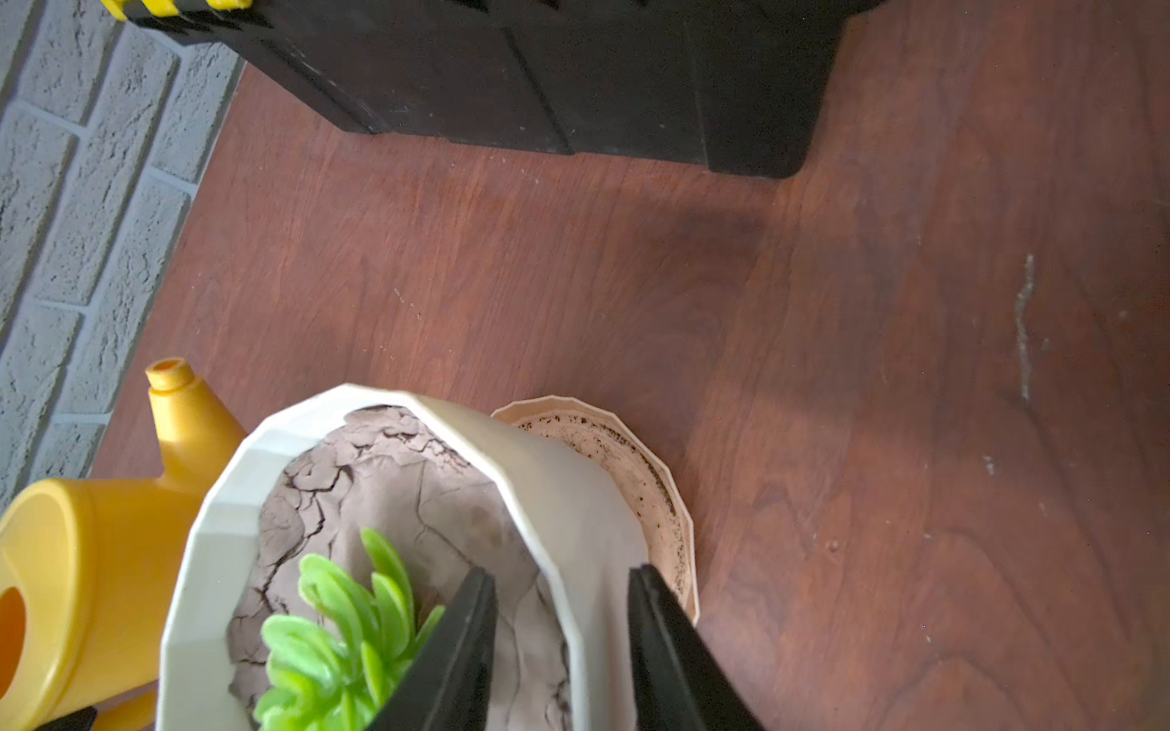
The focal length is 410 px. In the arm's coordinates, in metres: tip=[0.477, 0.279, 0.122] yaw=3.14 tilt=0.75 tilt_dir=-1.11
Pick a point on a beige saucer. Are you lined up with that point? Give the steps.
Beige saucer: at (659, 482)
Where the gripper would land if lowered vertically: (653, 519)
Gap right in the picture ≈ 0.003 m
Gap up in the picture ≈ 0.016 m
Picture right, in the arm's axes = (cos(yaw), sin(yaw)) = (cos(3.14), sin(3.14)) = (-1.000, 0.002)
Picture up, in the arm's axes = (-sin(yaw), cos(yaw)) = (-0.002, -1.000)
Move = gap right · picture right + gap up · picture up = 0.003 · (-1.000, 0.002) + 0.016 · (-0.002, -1.000) = (-0.003, -0.016) m
Goal = tip + move = (0.477, 0.279) + (-0.003, -0.016) = (0.474, 0.263) m
Distance to move = √((-0.003)² + (-0.016)²) = 0.016 m
Lined up (within 0.02 m)? 0.016 < 0.02, so yes
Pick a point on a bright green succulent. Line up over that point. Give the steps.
Bright green succulent: at (347, 630)
Where the gripper would land if lowered vertically: (653, 519)
Gap right in the picture ≈ -0.053 m
Gap up in the picture ≈ -0.011 m
Picture right, in the arm's axes = (cos(yaw), sin(yaw)) = (cos(3.14), sin(3.14)) = (-1.000, 0.002)
Picture up, in the arm's axes = (-sin(yaw), cos(yaw)) = (-0.002, -1.000)
Move = gap right · picture right + gap up · picture up = -0.053 · (-1.000, 0.002) + (-0.011) · (-0.002, -1.000) = (0.053, 0.011) m
Goal = tip + move = (0.477, 0.279) + (0.053, 0.011) = (0.530, 0.290) m
Distance to move = √(0.053² + 0.011²) = 0.054 m
Lined up already (within 0.02 m)? 0.054 ≥ 0.02, so no
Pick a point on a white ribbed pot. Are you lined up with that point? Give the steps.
White ribbed pot: at (209, 538)
Where the gripper would land if lowered vertically: (653, 519)
Gap right in the picture ≈ -0.116 m
Gap up in the picture ≈ 0.004 m
Picture right, in the arm's axes = (cos(yaw), sin(yaw)) = (cos(3.14), sin(3.14)) = (-1.000, 0.002)
Picture up, in the arm's axes = (-sin(yaw), cos(yaw)) = (-0.002, -1.000)
Move = gap right · picture right + gap up · picture up = -0.116 · (-1.000, 0.002) + 0.004 · (-0.002, -1.000) = (0.116, -0.004) m
Goal = tip + move = (0.477, 0.279) + (0.116, -0.004) = (0.593, 0.275) m
Distance to move = √(0.116² + (-0.004)²) = 0.116 m
Lined up (within 0.02 m)? 0.116 ≥ 0.02, so no
